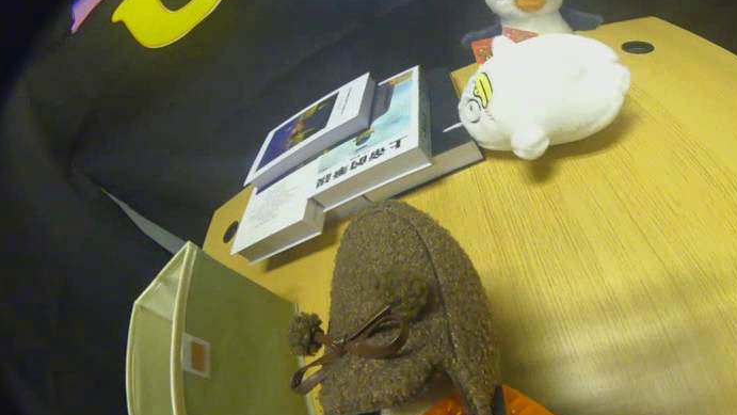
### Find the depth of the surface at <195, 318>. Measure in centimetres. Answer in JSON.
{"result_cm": 28.9}

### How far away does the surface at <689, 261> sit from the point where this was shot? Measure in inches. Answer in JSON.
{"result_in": 7.4}

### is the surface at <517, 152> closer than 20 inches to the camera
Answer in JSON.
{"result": true}

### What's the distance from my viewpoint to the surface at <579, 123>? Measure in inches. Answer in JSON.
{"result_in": 11.3}

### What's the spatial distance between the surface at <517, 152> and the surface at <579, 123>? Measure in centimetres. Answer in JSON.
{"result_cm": 7.2}

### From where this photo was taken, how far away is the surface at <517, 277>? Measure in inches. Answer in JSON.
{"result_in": 11.1}

